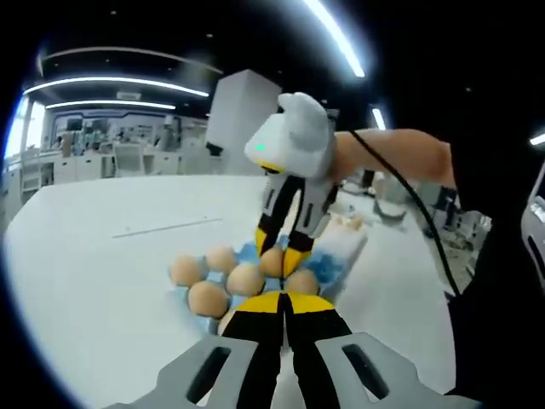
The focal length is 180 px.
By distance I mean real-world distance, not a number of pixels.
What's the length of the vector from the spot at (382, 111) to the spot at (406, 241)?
3.906 m
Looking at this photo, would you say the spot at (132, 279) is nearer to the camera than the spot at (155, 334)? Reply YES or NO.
NO
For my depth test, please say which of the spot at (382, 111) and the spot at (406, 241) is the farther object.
the spot at (382, 111)
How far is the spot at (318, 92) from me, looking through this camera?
3.420 m
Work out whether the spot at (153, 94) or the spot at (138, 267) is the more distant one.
the spot at (153, 94)
